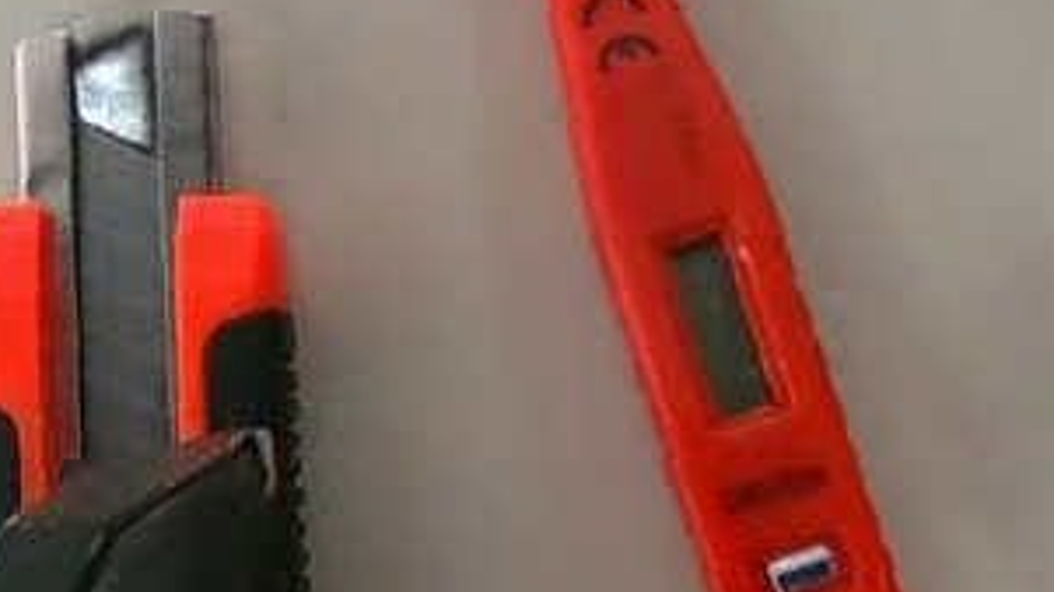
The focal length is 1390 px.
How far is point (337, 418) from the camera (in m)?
0.137
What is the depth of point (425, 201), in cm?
13.9
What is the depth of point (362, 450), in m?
0.137
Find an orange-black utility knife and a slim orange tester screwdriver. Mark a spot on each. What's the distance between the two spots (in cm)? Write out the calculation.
Orange-black utility knife: at (138, 366), depth: about 13.1 cm
Slim orange tester screwdriver: at (695, 264), depth: about 13.2 cm
Offset in the image plane: about 5.4 cm
Depth offset = 13.2 - 13.1 = 0.1 cm
Straight-line distance = sqrt(offset in the image plane^2 + depth offset^2) = sqrt(5.4^2 + 0.1^2) = 5.4 cm
